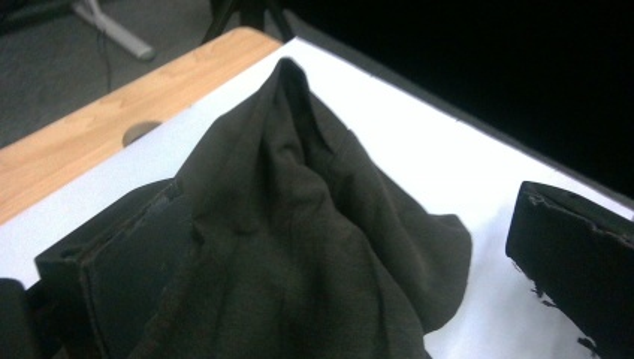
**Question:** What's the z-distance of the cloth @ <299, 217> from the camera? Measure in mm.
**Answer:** ~187 millimetres

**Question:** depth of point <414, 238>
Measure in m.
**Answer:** ~0.21 metres

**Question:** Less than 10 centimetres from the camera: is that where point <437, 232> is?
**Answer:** no

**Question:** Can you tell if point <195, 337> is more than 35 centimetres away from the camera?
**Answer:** no

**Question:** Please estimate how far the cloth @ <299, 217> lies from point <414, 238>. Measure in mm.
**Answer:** ~78 millimetres

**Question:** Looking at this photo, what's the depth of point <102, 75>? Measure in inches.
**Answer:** ~51 inches

